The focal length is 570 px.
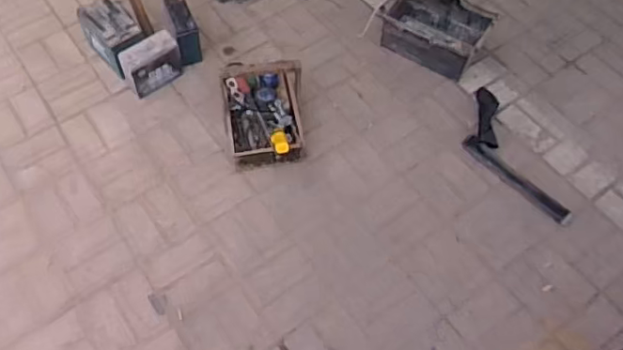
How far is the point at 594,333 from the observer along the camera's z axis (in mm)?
1514

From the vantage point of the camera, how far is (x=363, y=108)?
1.80 meters

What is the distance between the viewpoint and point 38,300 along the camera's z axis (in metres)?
1.47

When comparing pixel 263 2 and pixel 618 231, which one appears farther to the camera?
pixel 263 2

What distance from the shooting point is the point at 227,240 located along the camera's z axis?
1.58m

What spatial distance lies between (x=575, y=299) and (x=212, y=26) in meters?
1.38

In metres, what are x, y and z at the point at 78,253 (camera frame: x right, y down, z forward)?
(-0.638, 0.215, 1.539)

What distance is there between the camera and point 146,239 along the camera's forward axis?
1.58 m

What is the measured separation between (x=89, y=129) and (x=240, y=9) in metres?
0.65

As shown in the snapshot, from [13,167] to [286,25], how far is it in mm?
975

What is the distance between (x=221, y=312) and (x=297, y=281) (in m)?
0.22

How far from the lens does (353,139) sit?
5.638 ft

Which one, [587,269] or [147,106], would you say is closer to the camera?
[587,269]

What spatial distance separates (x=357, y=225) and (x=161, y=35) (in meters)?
0.85

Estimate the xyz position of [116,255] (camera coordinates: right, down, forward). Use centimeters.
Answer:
(-53.4, 22.0, 154.8)

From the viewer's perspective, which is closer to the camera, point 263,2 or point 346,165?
point 346,165

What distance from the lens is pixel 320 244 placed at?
1.58 metres

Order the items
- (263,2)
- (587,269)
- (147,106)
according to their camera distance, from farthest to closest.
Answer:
(263,2)
(147,106)
(587,269)

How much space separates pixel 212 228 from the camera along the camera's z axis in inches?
62.97

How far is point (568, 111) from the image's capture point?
5.683 feet

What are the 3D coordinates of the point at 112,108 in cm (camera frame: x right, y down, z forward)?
(-62.7, -20.9, 175.5)

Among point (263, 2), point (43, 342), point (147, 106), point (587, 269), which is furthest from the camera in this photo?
point (263, 2)

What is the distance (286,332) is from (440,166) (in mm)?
661
